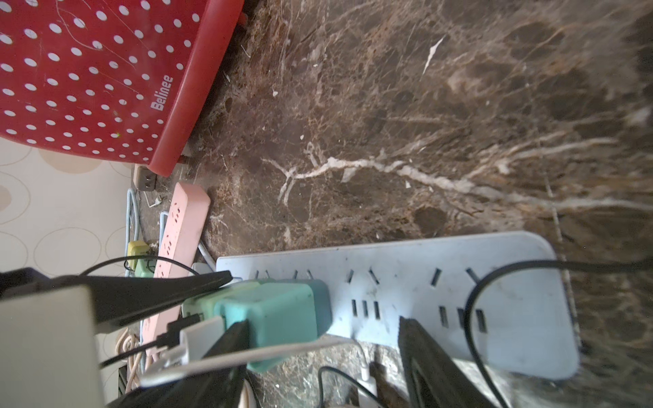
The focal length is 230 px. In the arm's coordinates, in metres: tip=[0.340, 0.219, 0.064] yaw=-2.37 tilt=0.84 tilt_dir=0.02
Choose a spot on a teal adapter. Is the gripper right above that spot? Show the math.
Teal adapter: at (279, 318)
Where the gripper would land: (359, 313)
Offset right in the image ≈ -0.021 m
Offset up in the image ≈ 0.003 m
Image right, in the arm's axes = (cos(yaw), sin(yaw)) = (cos(-2.37), sin(-2.37)) = (-0.717, -0.697)
Image up, in the arm's axes = (-sin(yaw), cos(yaw)) = (0.697, -0.717)
Move = offset right × image right + offset up × image up = -0.021 × (-0.717, -0.697) + 0.003 × (0.697, -0.717) = (0.017, 0.012) m
Goal = tip + move = (0.340, 0.219) + (0.017, 0.012) = (0.357, 0.231) m
Distance to move = √(0.017² + 0.012²) = 0.021 m
Lined up (within 0.02 m)? 0.021 ≥ 0.02, so no
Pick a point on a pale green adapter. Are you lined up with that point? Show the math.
Pale green adapter: at (197, 304)
Where the gripper would land: (359, 313)
Offset right in the image ≈ -0.076 m
Offset up in the image ≈ -0.001 m
Image right, in the arm's axes = (cos(yaw), sin(yaw)) = (cos(-2.37), sin(-2.37)) = (-0.717, -0.697)
Image up, in the arm's axes = (-sin(yaw), cos(yaw)) = (0.697, -0.717)
Move = offset right × image right + offset up × image up = -0.076 × (-0.717, -0.697) + (-0.001) × (0.697, -0.717) = (0.054, 0.054) m
Goal = tip + move = (0.340, 0.219) + (0.054, 0.054) = (0.394, 0.273) m
Distance to move = √(0.054² + 0.054²) = 0.076 m
Lined up (within 0.02 m)? 0.076 ≥ 0.02, so no
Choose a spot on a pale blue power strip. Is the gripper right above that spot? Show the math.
Pale blue power strip: at (407, 283)
Where the gripper would land: (359, 313)
Offset right in the image ≈ 0.025 m
Offset up in the image ≈ 0.018 m
Image right, in the arm's axes = (cos(yaw), sin(yaw)) = (cos(-2.37), sin(-2.37)) = (-0.717, -0.697)
Image up, in the arm's axes = (-sin(yaw), cos(yaw)) = (0.697, -0.717)
Move = offset right × image right + offset up × image up = 0.025 × (-0.717, -0.697) + 0.018 × (0.697, -0.717) = (-0.005, -0.030) m
Goal = tip + move = (0.340, 0.219) + (-0.005, -0.030) = (0.335, 0.189) m
Distance to move = √((-0.005)² + (-0.030)²) = 0.030 m
Lined up (within 0.02 m)? 0.030 ≥ 0.02, so no
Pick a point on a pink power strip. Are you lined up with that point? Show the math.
Pink power strip: at (183, 226)
Where the gripper would land: (359, 313)
Offset right in the image ≈ -0.230 m
Offset up in the image ≈ 0.035 m
Image right, in the arm's axes = (cos(yaw), sin(yaw)) = (cos(-2.37), sin(-2.37)) = (-0.717, -0.697)
Image up, in the arm's axes = (-sin(yaw), cos(yaw)) = (0.697, -0.717)
Move = offset right × image right + offset up × image up = -0.230 × (-0.717, -0.697) + 0.035 × (0.697, -0.717) = (0.189, 0.135) m
Goal = tip + move = (0.340, 0.219) + (0.189, 0.135) = (0.529, 0.354) m
Distance to move = √(0.189² + 0.135²) = 0.232 m
Lined up (within 0.02 m)? 0.232 ≥ 0.02, so no
